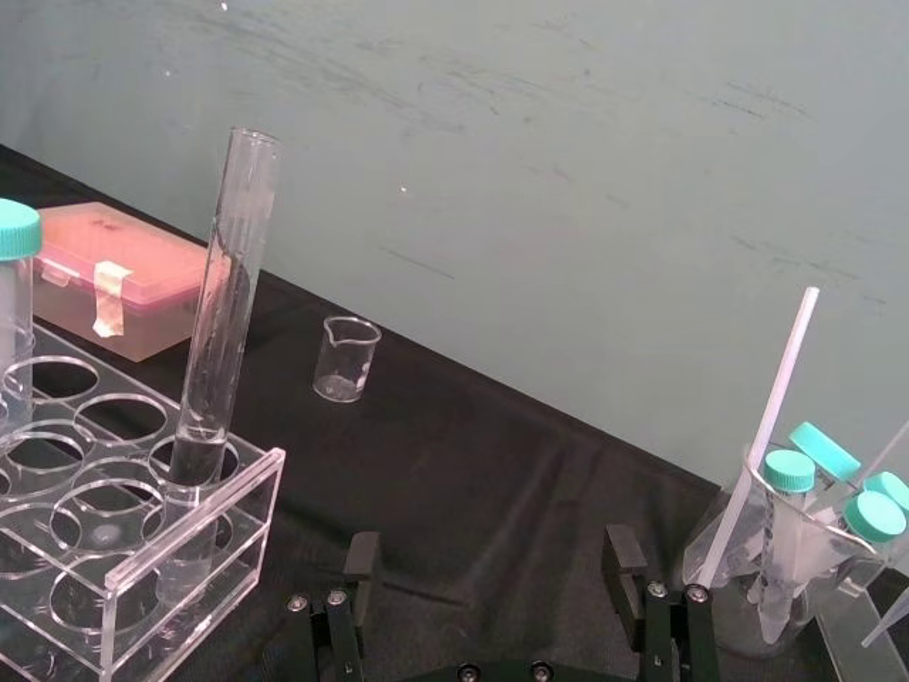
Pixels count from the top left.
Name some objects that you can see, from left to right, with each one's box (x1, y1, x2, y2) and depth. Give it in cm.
pink plastic box: [34, 203, 206, 361]; 32.9 cm
glass test tube: [158, 128, 280, 604]; 19.1 cm
small glass beaker: [312, 317, 382, 404]; 36.8 cm

